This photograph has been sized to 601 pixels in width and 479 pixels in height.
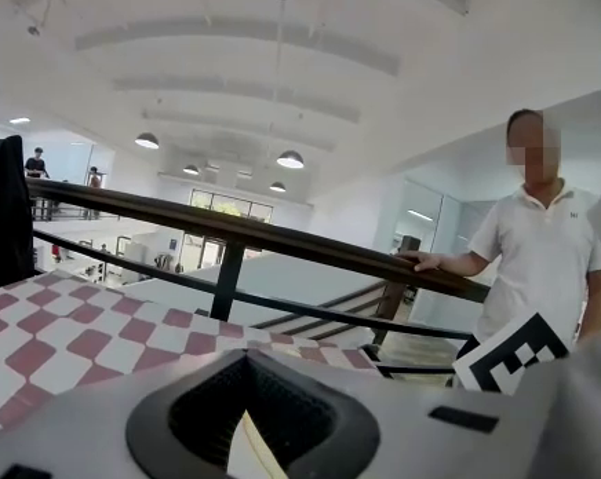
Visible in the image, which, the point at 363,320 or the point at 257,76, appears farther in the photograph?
the point at 257,76

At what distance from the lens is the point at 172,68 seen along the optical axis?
2.81 metres

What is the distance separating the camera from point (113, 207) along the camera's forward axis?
46.6cm

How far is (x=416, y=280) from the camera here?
65.0 cm

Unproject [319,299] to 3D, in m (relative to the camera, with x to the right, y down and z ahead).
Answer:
(0.188, 0.561, 1.950)

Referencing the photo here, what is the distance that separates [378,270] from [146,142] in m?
4.77

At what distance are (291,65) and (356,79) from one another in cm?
104.3

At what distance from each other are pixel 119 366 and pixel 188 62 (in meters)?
4.57

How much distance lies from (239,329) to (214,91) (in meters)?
4.77

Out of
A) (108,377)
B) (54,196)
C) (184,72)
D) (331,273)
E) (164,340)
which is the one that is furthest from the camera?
(184,72)

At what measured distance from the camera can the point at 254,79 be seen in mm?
3240

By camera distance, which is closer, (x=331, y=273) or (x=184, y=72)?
(x=331, y=273)

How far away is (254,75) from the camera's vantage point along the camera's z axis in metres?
3.13

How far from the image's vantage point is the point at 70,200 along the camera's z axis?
0.42 metres

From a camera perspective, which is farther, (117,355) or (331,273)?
(331,273)

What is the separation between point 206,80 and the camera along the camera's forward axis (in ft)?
10.62

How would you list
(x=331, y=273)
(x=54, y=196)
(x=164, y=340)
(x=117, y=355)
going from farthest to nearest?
(x=331, y=273)
(x=54, y=196)
(x=164, y=340)
(x=117, y=355)

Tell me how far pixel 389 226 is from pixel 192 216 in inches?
125.12

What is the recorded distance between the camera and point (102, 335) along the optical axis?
250mm

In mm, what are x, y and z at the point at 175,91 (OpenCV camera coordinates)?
(-2451, -3287, 3395)

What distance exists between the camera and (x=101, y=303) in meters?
0.33

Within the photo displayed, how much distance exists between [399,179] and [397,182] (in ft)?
0.17

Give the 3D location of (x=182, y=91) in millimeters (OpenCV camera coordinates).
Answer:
(-2289, -3251, 3423)
